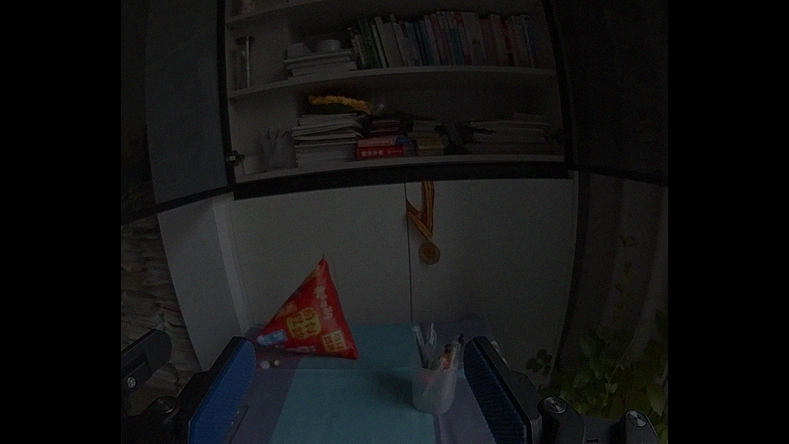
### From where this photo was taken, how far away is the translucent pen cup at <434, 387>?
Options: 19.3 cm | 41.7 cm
41.7 cm

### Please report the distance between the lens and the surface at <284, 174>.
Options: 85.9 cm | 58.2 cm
85.9 cm

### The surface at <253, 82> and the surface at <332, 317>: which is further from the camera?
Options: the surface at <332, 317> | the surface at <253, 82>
the surface at <253, 82>

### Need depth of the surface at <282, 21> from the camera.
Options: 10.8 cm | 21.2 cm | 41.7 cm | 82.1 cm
82.1 cm

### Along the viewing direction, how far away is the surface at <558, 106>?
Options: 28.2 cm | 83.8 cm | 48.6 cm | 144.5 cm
83.8 cm

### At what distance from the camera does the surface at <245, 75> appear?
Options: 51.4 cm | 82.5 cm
82.5 cm

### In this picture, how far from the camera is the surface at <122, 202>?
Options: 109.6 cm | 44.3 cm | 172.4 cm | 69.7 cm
44.3 cm

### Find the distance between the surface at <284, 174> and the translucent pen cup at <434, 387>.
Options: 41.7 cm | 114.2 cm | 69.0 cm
69.0 cm

